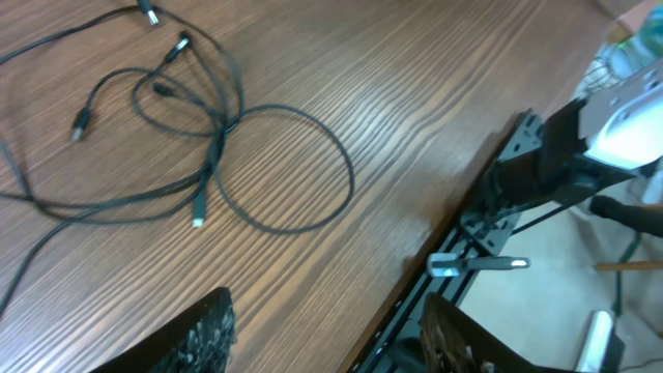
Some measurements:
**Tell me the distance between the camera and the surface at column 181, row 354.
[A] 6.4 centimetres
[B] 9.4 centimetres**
A

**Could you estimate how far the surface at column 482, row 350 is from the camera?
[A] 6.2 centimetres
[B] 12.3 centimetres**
A

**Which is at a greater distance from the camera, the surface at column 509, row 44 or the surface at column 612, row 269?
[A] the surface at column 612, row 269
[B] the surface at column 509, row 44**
A

